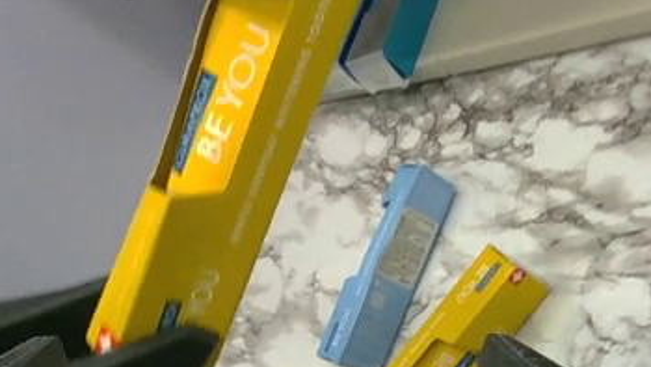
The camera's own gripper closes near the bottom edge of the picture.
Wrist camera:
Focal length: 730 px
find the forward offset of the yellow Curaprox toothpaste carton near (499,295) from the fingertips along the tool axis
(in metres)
0.188 metres
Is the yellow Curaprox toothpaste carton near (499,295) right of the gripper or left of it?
right
